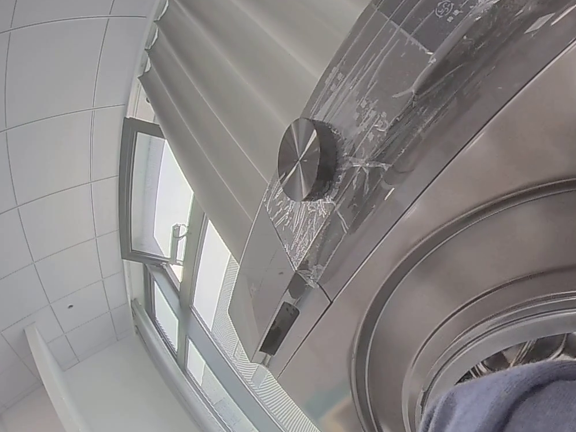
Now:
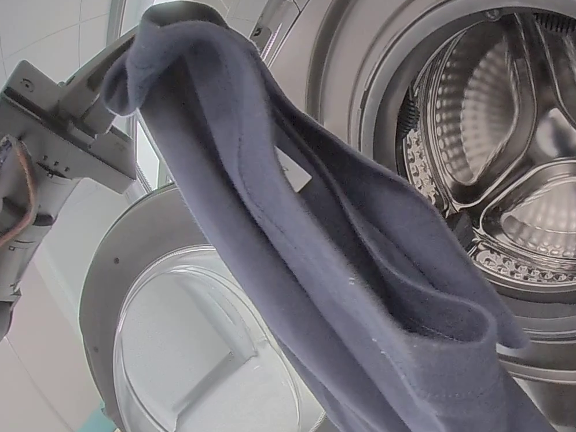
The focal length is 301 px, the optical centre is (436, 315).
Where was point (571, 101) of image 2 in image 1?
out of view
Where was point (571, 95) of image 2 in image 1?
out of view
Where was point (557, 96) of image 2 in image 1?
out of view
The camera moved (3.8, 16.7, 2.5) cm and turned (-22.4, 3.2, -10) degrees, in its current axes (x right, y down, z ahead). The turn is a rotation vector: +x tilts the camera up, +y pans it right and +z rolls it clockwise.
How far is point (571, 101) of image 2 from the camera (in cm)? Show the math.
Match in image 1: out of view, so can't triangulate
Depth ≈ 37.0 cm
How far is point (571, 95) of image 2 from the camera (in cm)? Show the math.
Match in image 1: out of view, so can't triangulate
Depth ≈ 36.4 cm
